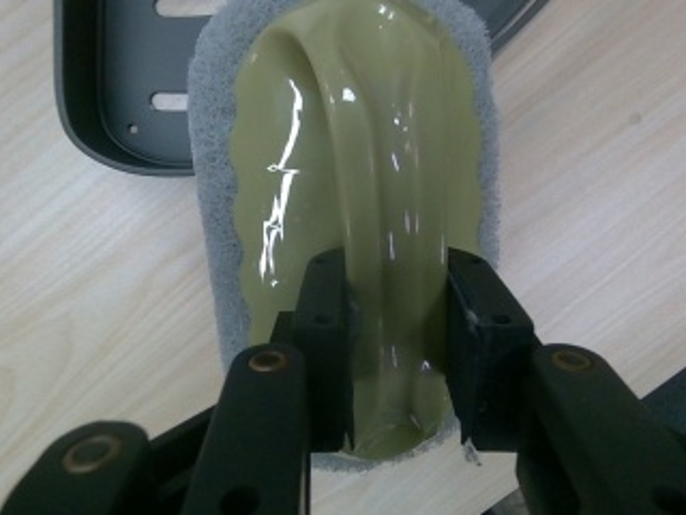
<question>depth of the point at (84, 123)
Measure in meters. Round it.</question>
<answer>0.19 m.</answer>
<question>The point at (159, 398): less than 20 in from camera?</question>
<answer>Yes.</answer>
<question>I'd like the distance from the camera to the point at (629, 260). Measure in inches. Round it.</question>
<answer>10 in.</answer>
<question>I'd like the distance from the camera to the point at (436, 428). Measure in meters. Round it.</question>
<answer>0.10 m.</answer>
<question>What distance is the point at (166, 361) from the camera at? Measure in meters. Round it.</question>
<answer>0.25 m.</answer>
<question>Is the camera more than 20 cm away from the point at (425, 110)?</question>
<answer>No.</answer>
